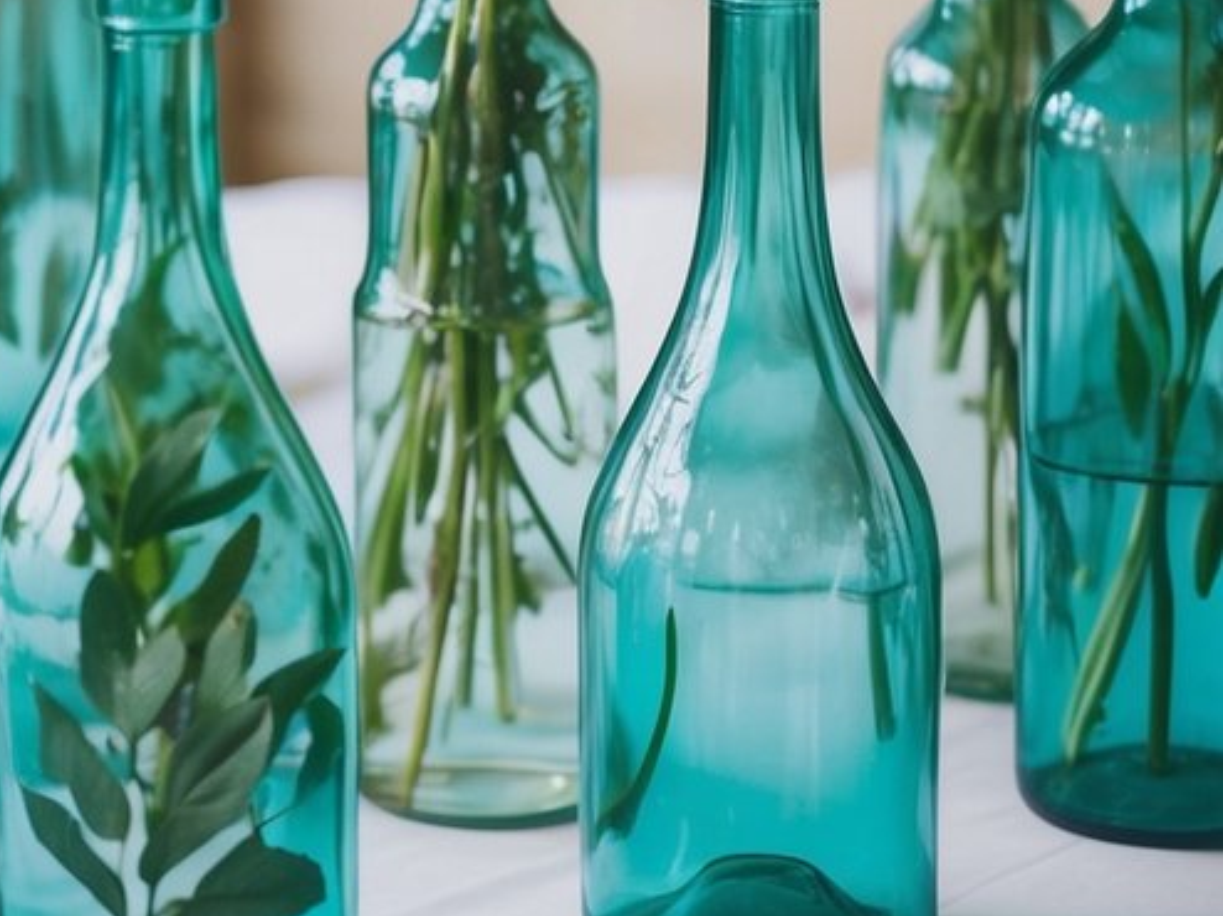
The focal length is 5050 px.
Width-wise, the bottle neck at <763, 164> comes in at 2.5 centimetres.
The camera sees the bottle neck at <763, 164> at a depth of 108.9 centimetres.
